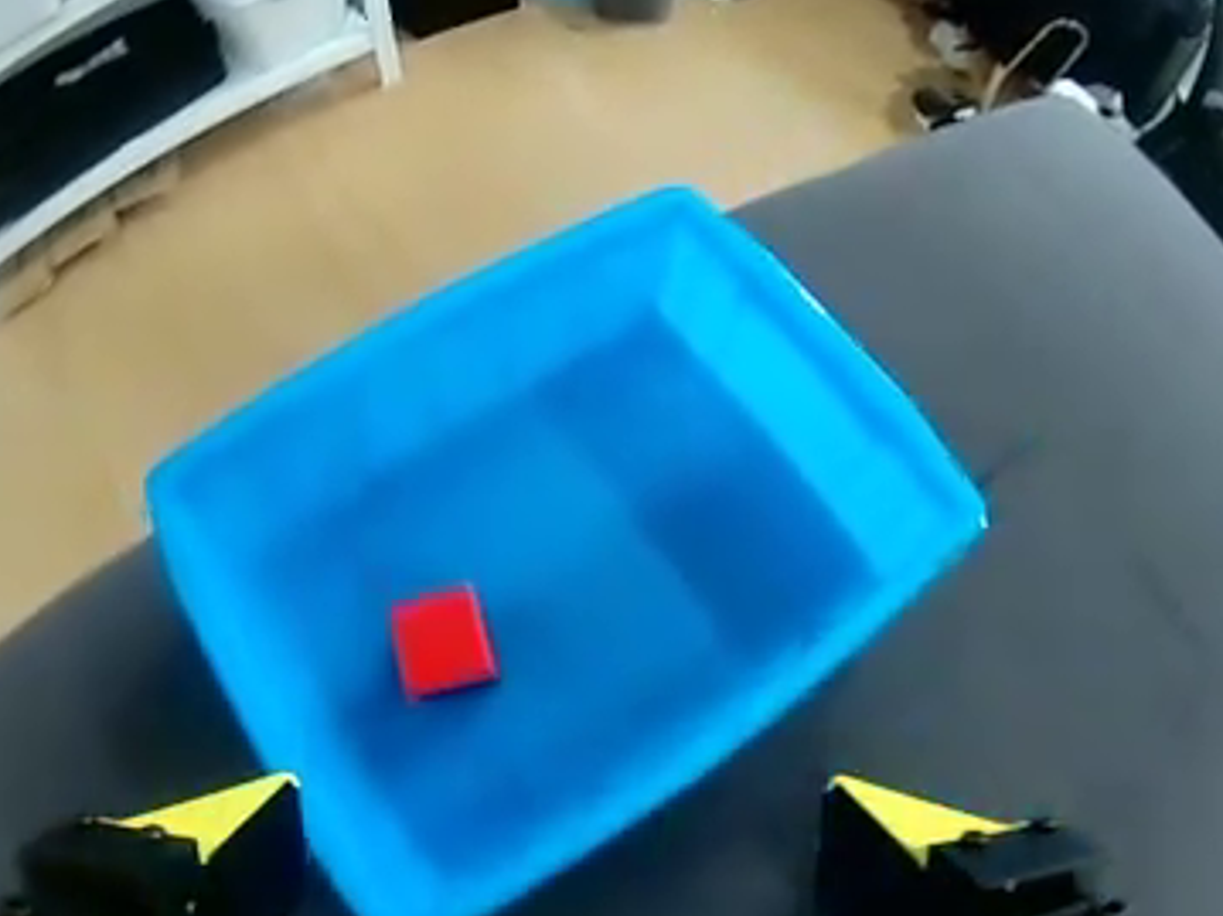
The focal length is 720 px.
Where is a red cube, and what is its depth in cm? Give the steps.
Pixel: (441, 638)
Edge pixels: (428, 593), (453, 692)
Span in the image = √((453 - 428)² + (692 - 593)²) = 102 px
Real span ≈ 3.3 cm
Distance from the camera = focal length · real span / span in the image = 720 · 3.3 / 102 = 23.3 cm
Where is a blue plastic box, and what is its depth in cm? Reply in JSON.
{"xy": [747, 529], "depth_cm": 27.3}
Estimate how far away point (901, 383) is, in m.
0.303
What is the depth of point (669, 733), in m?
0.245
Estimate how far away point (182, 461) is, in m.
0.203
